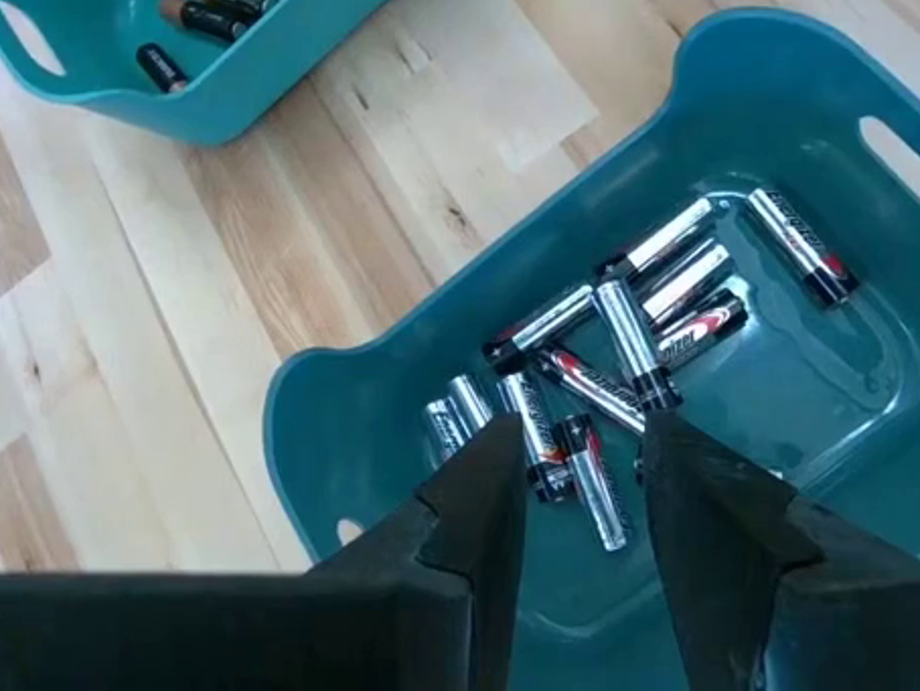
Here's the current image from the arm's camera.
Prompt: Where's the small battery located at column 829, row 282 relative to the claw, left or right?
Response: The small battery located at column 829, row 282? right.

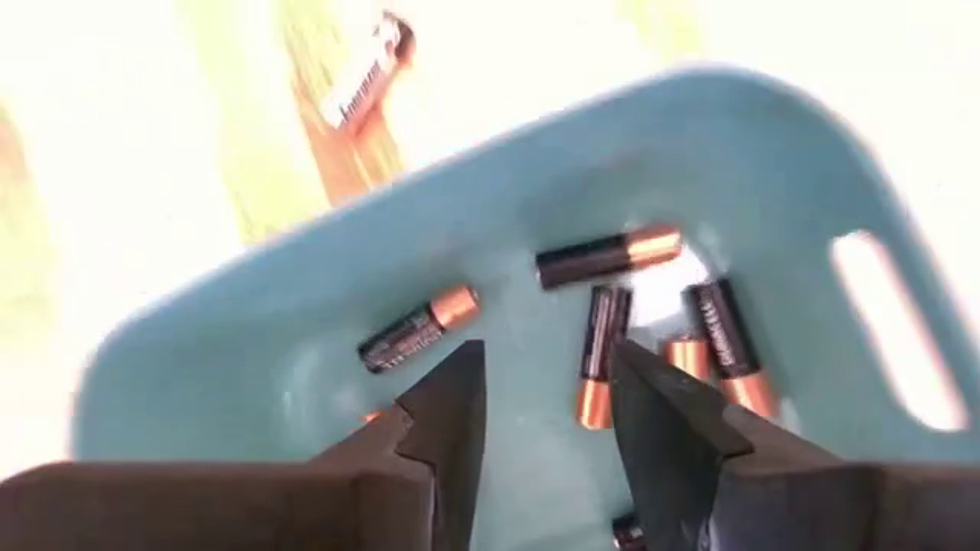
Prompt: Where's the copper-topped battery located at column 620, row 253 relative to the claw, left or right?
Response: The copper-topped battery located at column 620, row 253? right.

